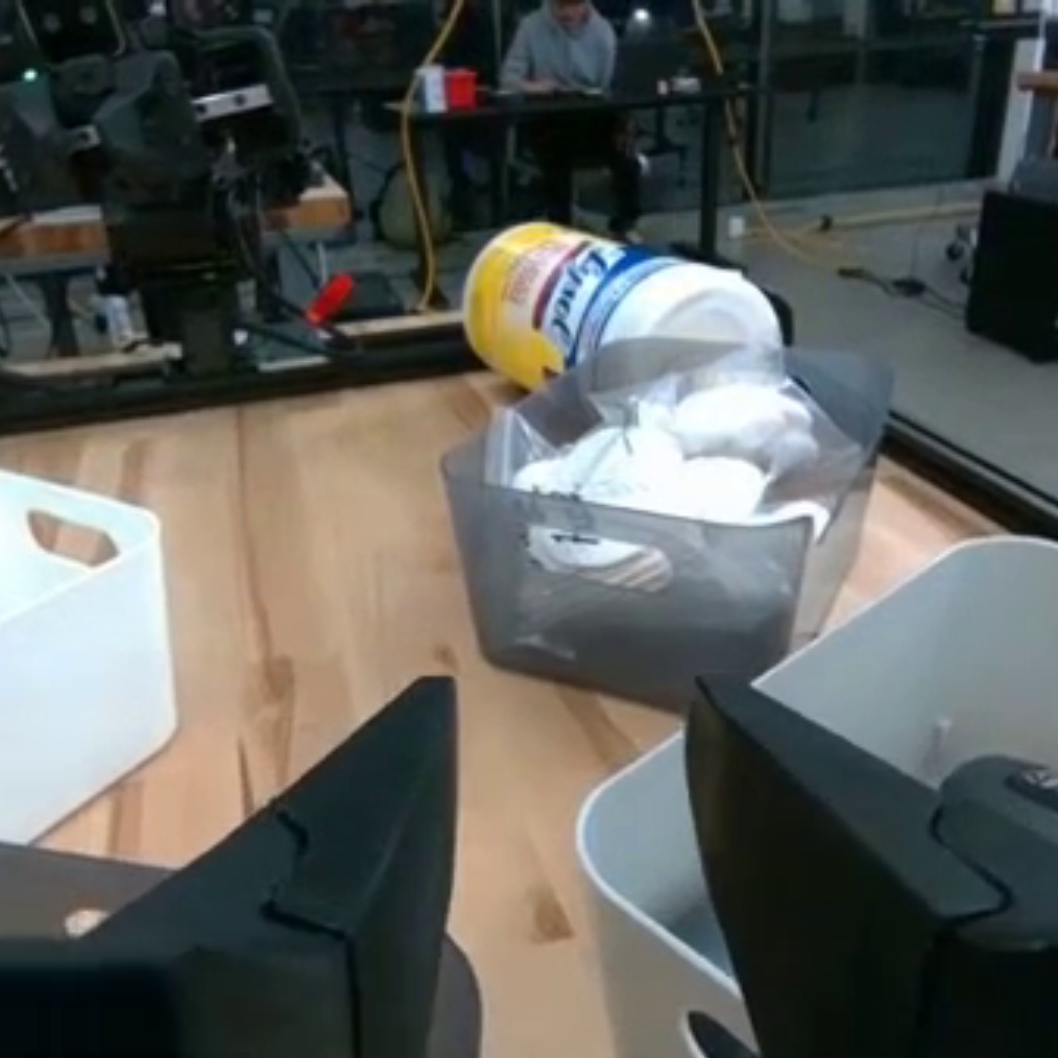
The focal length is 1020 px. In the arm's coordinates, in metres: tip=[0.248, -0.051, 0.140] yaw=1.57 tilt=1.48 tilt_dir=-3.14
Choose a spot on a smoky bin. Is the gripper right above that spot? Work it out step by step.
Smoky bin: pixel (674, 580)
Where the gripper would land: below the image
Gap right in the image ~ 0.041 m
Gap up in the image ~ 0.215 m
Image right, in the arm's axes = (cos(yaw), sin(yaw)) = (cos(1.57), sin(1.57)) = (0.001, 1.000)
Image up, in the arm's axes = (-sin(yaw), cos(yaw)) = (-1.000, 0.001)
Move = gap right * image right + gap up * image up = 0.041 * (0.001, 1.000) + 0.215 * (-1.000, 0.001) = (-0.215, 0.041) m
Target = tip + move = (0.248, -0.051) + (-0.215, 0.041) = (0.033, -0.010) m
Distance to move = sqrt((-0.215)**2 + 0.041**2) = 0.219 m
Lined up (within 0.02 m)? 0.219 >= 0.02, so no
